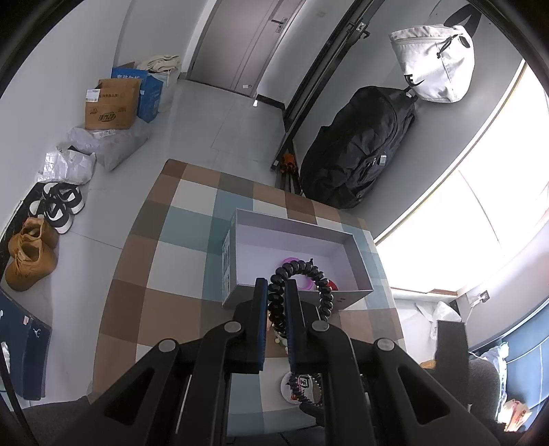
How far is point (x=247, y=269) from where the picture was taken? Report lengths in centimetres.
Maybe 25.8 centimetres.
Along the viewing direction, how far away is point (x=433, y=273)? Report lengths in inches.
I'd estimate 31.6 inches.
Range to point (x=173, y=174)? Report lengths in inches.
The camera is 11.9 inches from point (x=173, y=174).
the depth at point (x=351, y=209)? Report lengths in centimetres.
Approximately 67.7 centimetres.
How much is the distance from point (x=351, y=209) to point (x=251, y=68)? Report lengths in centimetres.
My estimate is 207.8 centimetres.
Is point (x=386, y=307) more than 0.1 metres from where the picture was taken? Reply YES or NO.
YES
